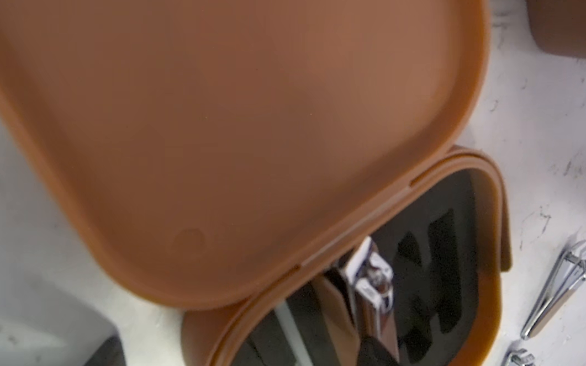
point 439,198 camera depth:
12.0 cm
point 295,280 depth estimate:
9.0 cm
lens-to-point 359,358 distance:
10.4 cm
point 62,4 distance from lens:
5.6 cm
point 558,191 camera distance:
20.0 cm
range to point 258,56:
7.6 cm
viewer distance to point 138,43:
6.4 cm
